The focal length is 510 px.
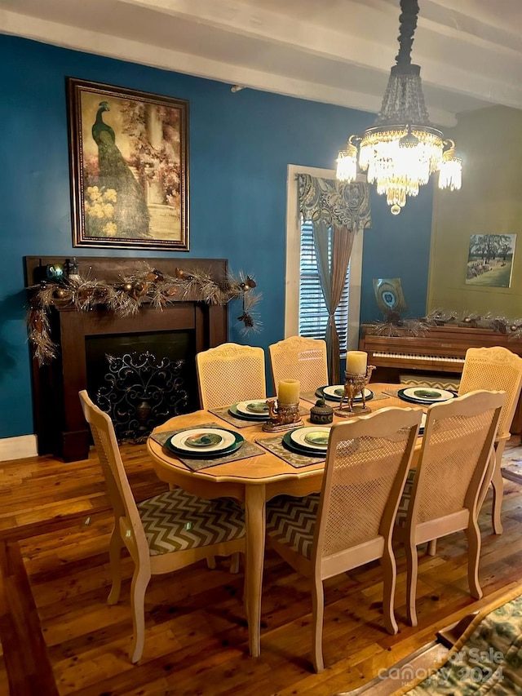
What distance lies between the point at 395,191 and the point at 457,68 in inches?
77.3

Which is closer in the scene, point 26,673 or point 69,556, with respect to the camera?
point 26,673

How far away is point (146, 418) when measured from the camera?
4086mm

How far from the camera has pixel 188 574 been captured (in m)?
2.48

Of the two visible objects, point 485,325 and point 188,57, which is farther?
point 485,325

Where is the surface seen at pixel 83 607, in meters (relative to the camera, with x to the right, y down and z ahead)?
(-0.78, 1.14, 2.23)

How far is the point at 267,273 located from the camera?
4.58 metres

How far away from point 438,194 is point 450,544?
151 inches

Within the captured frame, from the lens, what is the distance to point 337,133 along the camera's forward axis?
15.5 ft

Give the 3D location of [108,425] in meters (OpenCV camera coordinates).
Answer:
(-0.53, 0.27, 1.76)

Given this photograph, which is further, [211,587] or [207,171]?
[207,171]

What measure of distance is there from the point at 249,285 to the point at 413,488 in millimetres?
2546

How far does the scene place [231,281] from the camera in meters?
4.32

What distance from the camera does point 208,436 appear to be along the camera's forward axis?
7.24ft

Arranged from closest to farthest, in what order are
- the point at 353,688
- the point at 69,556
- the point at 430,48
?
the point at 353,688 → the point at 69,556 → the point at 430,48

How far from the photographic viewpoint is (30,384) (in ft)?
12.3

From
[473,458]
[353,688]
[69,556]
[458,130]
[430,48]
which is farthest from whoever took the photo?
[458,130]

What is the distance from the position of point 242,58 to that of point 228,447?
3.05 meters

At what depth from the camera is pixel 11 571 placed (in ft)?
8.09

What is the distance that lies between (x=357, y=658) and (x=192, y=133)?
372cm

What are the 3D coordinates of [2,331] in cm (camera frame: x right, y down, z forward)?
(-183, -12, 359)

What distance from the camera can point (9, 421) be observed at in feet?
12.2

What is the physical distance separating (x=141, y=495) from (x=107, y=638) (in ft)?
3.89
